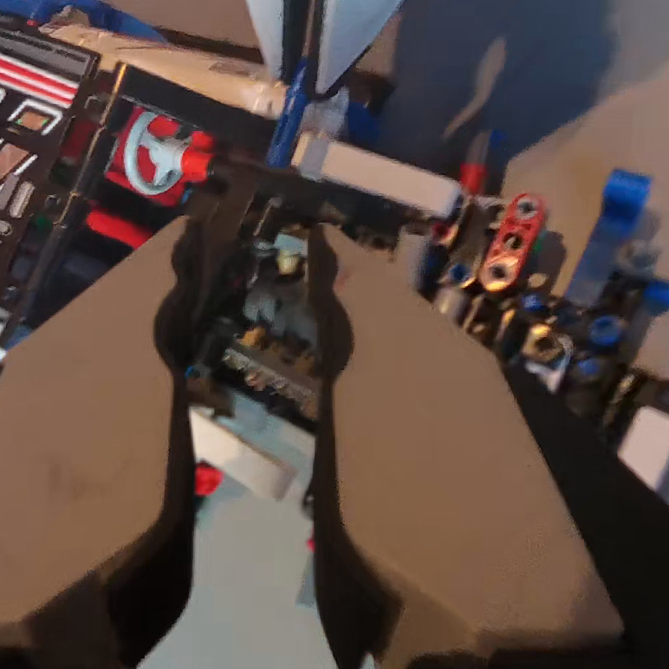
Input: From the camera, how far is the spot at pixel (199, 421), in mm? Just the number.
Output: 161
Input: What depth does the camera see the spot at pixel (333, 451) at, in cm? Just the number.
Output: 8.3
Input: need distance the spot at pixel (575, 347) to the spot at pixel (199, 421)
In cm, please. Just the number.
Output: 8.7
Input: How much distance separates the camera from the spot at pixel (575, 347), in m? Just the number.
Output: 0.165
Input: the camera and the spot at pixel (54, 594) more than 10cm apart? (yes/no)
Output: no
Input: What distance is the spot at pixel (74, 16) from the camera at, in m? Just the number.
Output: 0.205
